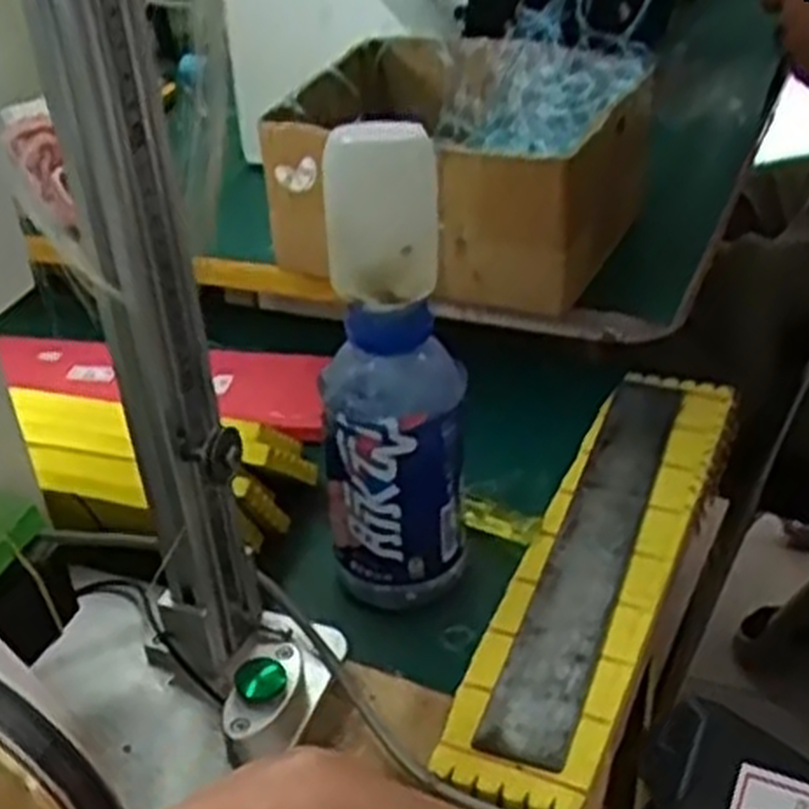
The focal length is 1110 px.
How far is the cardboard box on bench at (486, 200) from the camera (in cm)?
68.7
